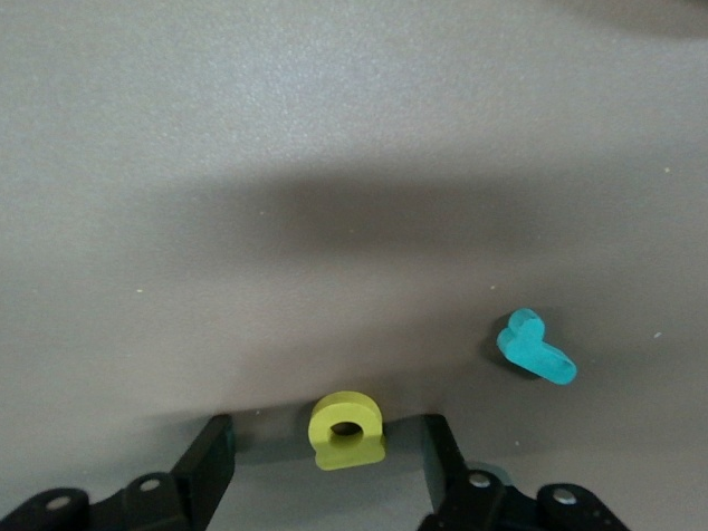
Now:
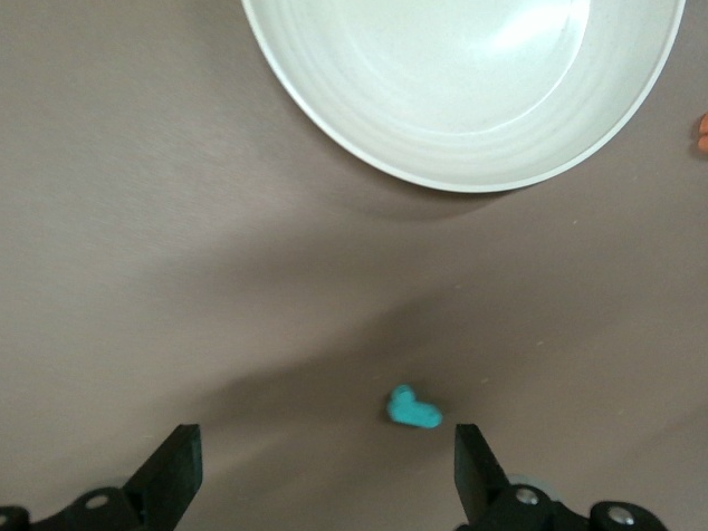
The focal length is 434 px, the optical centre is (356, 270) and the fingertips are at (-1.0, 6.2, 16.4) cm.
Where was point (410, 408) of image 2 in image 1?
[533, 346]
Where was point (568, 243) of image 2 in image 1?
out of view
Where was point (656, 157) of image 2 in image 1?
out of view
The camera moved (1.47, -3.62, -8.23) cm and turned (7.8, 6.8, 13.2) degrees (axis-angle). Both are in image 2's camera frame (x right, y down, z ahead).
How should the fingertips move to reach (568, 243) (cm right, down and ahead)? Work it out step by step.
Same point in image 1: out of view, so can't triangulate
Depth ≈ 23.2 cm
Right of the camera ≈ 11.5 cm
Down from the camera ≈ -1.4 cm
Offset = (right, down, depth) − fingertips = (11.5, -1.4, 23.2) − (-1.0, 6.2, 16.4) = (12.5, -7.6, 6.8) cm
Is that point where the fingertips would close? no
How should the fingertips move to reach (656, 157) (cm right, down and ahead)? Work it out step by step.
Same point in image 1: out of view, so can't triangulate
Depth ≈ 23.6 cm
Right of the camera ≈ 16.5 cm
Down from the camera ≈ -6.2 cm
Offset = (right, down, depth) − fingertips = (16.5, -6.2, 23.6) − (-1.0, 6.2, 16.4) = (17.5, -12.4, 7.2) cm
Is that point where the fingertips would close? no
